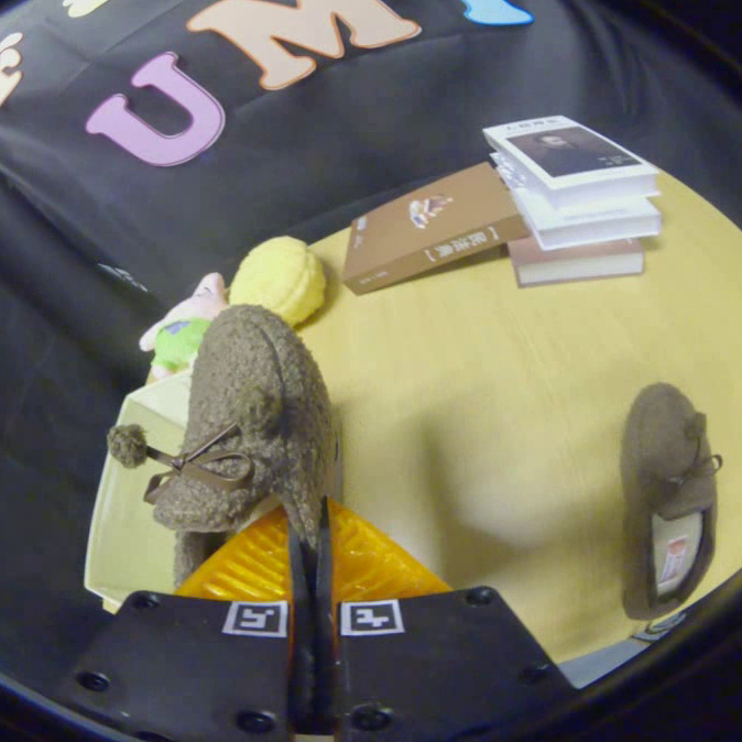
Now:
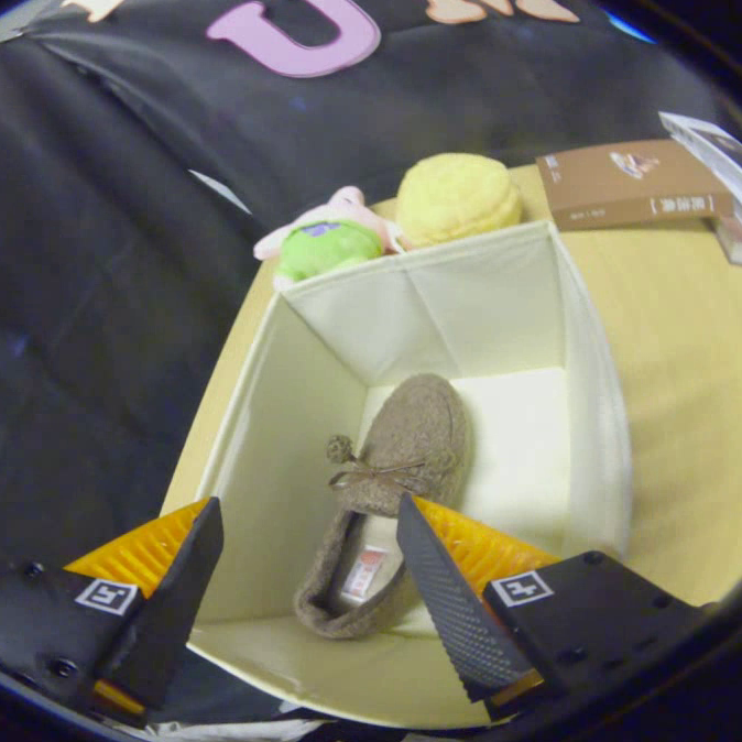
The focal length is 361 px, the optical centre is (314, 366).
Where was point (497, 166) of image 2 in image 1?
[296, 251]
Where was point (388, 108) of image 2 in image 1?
[237, 192]
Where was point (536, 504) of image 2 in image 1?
hidden
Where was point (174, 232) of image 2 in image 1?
[85, 325]
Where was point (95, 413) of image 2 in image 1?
[48, 478]
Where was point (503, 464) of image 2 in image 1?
hidden
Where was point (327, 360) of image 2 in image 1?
[173, 431]
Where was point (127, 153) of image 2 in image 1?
[38, 259]
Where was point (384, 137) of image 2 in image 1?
[240, 218]
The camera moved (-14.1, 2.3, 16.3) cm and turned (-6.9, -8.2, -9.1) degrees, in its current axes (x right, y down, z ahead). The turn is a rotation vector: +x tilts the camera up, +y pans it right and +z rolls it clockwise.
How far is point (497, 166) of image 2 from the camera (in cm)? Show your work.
Same point in image 1: (296, 251)
Lens distortion: too large to triangulate
Depth by eye ≈ 33.8 cm
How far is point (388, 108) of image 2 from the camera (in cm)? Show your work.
Same point in image 1: (237, 192)
Lens distortion: too large to triangulate
Depth by eye ≈ 53.3 cm
